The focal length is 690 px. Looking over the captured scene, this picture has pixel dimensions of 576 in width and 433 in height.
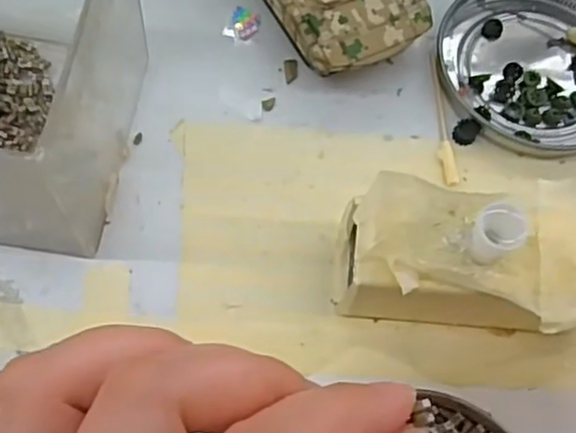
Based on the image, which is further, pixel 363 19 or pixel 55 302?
pixel 363 19

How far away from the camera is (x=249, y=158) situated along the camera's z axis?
25.0cm

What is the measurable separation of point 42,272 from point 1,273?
0.045ft

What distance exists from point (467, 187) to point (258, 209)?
0.251ft

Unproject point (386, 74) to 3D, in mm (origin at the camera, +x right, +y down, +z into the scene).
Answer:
(38, -55, 270)

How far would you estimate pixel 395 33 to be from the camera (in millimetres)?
252

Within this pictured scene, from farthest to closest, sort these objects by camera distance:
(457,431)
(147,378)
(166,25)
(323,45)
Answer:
(166,25), (323,45), (457,431), (147,378)

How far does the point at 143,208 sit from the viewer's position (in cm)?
24.0

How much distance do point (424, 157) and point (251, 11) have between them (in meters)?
0.093

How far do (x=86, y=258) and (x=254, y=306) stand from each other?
0.058 meters

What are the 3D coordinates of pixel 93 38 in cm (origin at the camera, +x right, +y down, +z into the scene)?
(-6.9, -6.3, 24.7)

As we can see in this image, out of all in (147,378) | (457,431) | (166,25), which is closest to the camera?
(147,378)

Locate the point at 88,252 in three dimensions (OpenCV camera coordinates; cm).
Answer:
(-6.6, 1.2, 22.9)

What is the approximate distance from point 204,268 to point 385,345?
65 mm

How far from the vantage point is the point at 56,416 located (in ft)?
0.420

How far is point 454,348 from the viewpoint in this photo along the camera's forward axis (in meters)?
0.224

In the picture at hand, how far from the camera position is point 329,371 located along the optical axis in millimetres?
219

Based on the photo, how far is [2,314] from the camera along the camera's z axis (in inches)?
8.79

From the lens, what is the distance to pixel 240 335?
0.223 m

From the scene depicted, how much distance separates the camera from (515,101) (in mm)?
265

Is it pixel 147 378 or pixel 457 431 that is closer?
pixel 147 378

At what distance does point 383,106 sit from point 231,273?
0.291 ft
